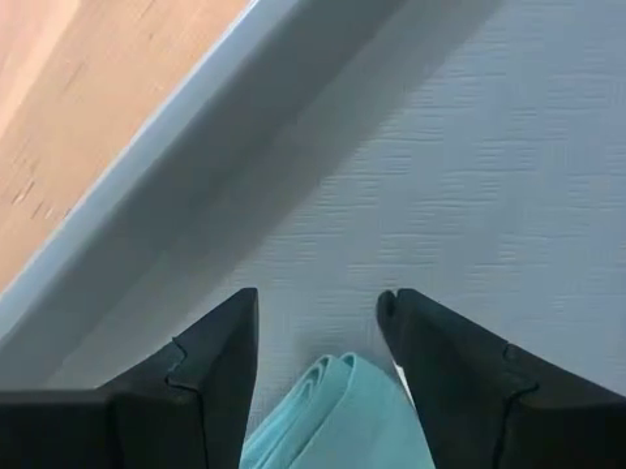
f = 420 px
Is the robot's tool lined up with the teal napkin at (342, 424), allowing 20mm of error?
nope
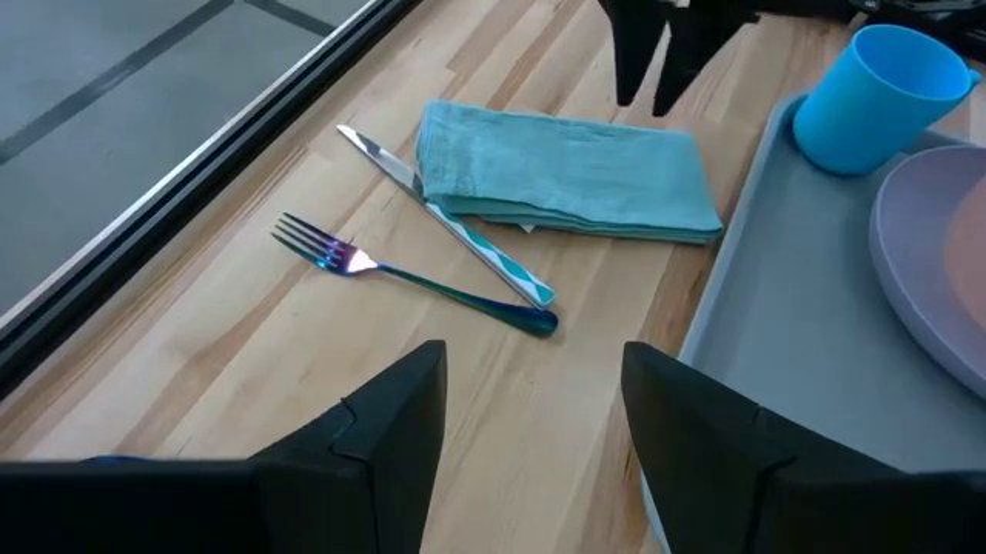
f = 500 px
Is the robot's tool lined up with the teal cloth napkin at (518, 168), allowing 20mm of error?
yep
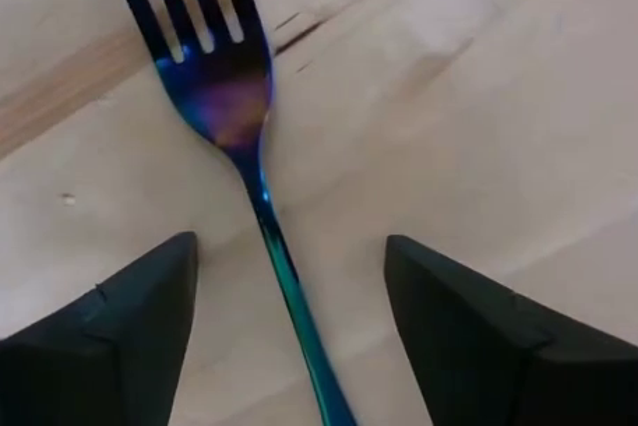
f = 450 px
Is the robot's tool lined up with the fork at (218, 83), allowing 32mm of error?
nope
